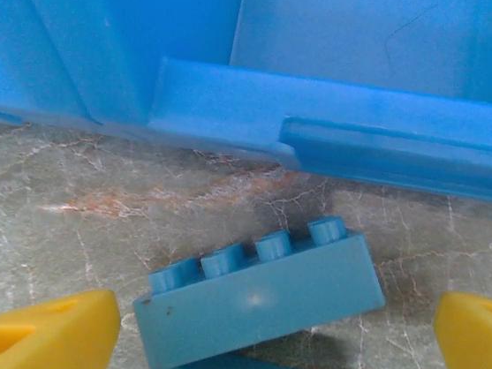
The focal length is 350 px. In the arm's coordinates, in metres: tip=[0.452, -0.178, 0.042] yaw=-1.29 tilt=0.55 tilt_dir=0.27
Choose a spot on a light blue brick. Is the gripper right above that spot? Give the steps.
Light blue brick: pixel (259, 305)
Where the gripper would land: (275, 307)
Offset right in the image ≈ -0.005 m
Offset up in the image ≈ 0.002 m
Image right, in the arm's axes = (cos(yaw), sin(yaw)) = (cos(-1.29), sin(-1.29)) = (0.277, -0.961)
Image up, in the arm's axes = (-sin(yaw), cos(yaw)) = (0.961, 0.277)
Move = offset right × image right + offset up × image up = -0.005 × (0.277, -0.961) + 0.002 × (0.961, 0.277) = (0.001, 0.005) m
Target = tip + move = (0.452, -0.178) + (0.001, 0.005) = (0.453, -0.173) m
Distance to move = √(0.001² + 0.005²) = 0.005 m
Lined up (within 0.02 m)? 0.005 < 0.02, so yes
